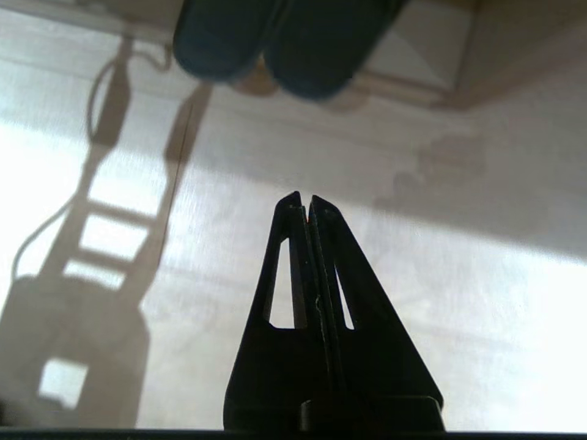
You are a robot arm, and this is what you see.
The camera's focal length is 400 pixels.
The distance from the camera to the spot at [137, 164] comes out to 0.441m.
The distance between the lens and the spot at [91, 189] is 0.444m.
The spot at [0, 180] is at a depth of 0.442m.
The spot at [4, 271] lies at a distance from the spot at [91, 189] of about 0.147m.
